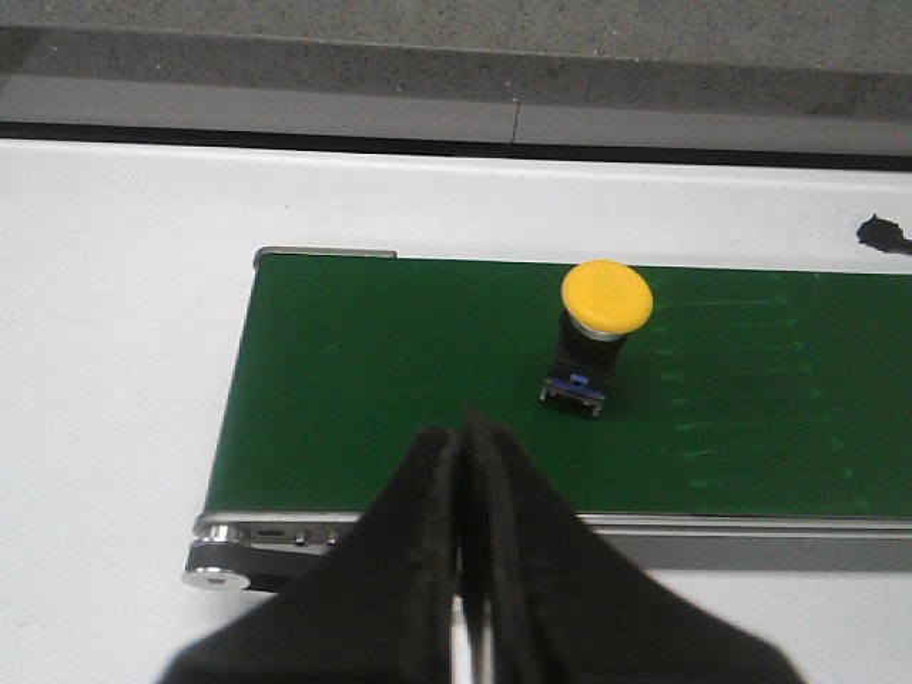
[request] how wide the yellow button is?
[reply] 3.8cm
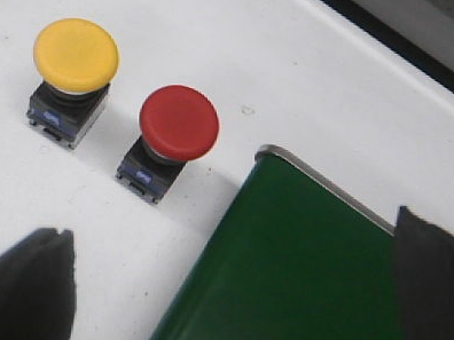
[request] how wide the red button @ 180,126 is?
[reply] 3.7cm
